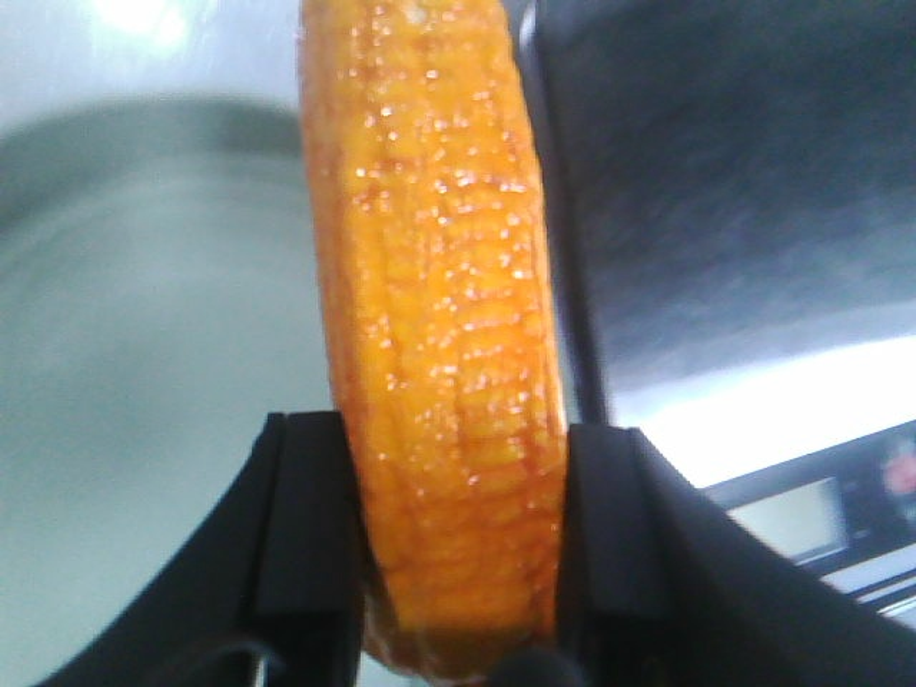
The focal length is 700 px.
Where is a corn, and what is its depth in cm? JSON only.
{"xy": [424, 175], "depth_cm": 9.4}
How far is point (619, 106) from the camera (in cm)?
18.5
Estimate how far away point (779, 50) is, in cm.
19.2
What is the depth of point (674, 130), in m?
0.187
